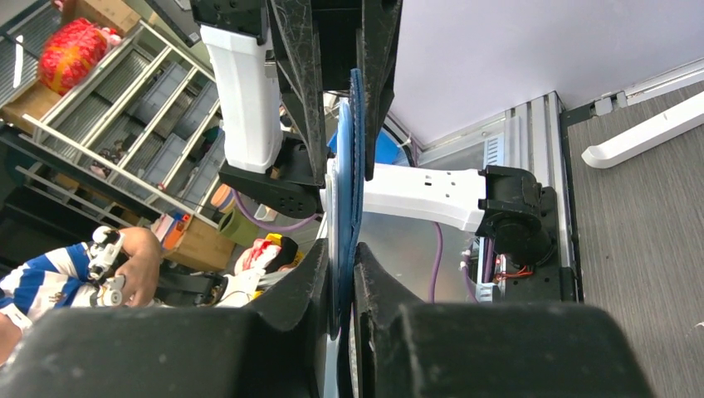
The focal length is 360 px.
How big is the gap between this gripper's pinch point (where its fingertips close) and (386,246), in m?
0.588

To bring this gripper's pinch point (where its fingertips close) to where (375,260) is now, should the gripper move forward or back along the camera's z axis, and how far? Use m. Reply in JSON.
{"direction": "back", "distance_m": 0.035}

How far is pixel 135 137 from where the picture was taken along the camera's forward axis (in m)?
3.469

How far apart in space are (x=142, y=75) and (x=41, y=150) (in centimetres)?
111.8

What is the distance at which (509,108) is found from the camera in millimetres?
686

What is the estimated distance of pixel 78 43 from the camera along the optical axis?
3079 millimetres

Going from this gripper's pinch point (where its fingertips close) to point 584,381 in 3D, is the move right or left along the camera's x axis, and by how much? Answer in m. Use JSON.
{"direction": "right", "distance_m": 0.023}

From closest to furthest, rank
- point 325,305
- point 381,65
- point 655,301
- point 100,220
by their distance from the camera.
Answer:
point 325,305
point 381,65
point 655,301
point 100,220

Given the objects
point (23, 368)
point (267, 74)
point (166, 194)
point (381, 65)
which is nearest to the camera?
point (23, 368)

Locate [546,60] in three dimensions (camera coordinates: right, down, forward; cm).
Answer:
(33.0, -23.7, 59.0)

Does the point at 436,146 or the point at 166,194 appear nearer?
the point at 436,146

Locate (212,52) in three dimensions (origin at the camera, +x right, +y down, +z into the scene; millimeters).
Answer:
(-114, -127, 301)

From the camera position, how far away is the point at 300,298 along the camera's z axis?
0.083 m

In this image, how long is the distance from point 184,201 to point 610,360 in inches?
150.53

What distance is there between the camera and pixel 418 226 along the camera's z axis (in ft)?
2.273

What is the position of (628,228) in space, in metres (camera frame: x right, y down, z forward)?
(0.338, 0.030, 0.427)

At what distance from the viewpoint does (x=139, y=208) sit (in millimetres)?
3549

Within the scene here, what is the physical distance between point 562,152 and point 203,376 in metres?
0.635

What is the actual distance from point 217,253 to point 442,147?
3.112m

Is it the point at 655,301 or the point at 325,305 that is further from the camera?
the point at 655,301

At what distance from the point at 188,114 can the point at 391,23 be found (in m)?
3.995

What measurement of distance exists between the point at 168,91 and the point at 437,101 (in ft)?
12.101

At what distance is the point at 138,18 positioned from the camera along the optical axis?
3440 millimetres

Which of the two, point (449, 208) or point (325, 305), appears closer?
point (325, 305)

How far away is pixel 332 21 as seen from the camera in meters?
0.190

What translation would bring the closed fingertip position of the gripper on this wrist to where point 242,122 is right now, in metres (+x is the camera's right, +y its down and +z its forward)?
(-0.103, -0.100, 0.213)

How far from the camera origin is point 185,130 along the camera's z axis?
12.015 ft
